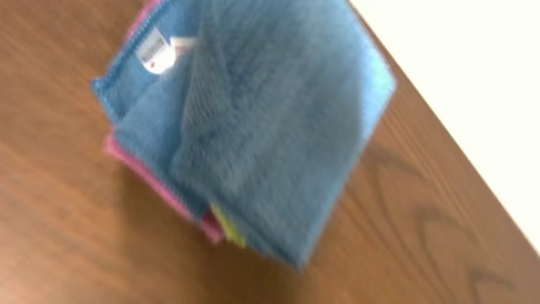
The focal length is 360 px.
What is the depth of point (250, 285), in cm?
26.9
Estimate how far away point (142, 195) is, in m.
0.234
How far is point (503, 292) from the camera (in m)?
0.437
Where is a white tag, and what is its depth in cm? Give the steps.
Position in the image: (155, 51)
Edge pixels: (143, 64), (168, 43)
Size in the image = sqrt((168 - 143)^2 + (64 - 43)^2) = 33 px
Actual size: about 1.6 cm
Distance = focal length * actual size / size in the image = 360 * 1.6 / 33 = 17.5 cm
